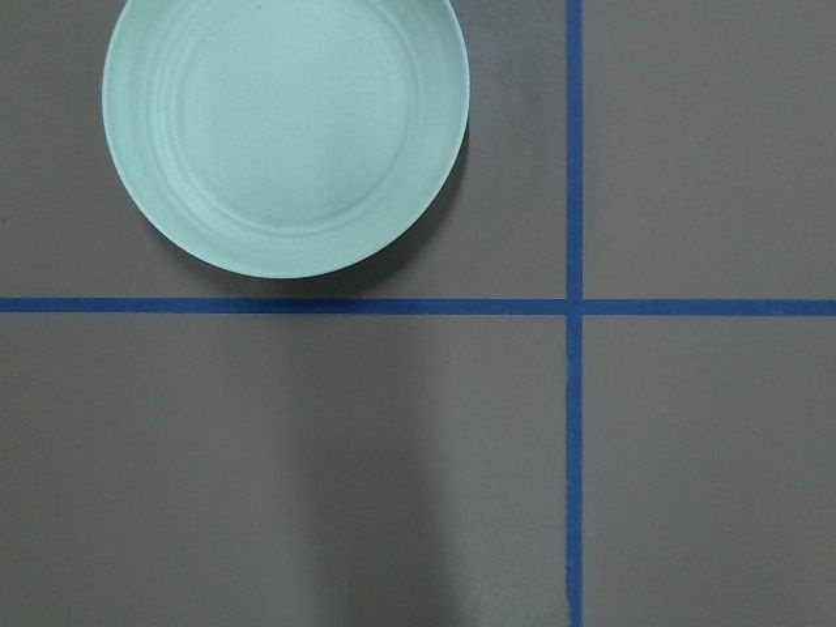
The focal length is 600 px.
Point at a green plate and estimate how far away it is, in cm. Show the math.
Location: (285, 133)
Endpoints: (107, 139), (461, 139)
Span in pixels = 461 - 107 = 354 px
True span ≈ 22.2 cm
Depth = focal length · true span / span in pixels = 600 · 22.2 / 354 = 37.6 cm
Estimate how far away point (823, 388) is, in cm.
37.1
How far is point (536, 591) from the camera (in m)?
0.384
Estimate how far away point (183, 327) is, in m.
0.403
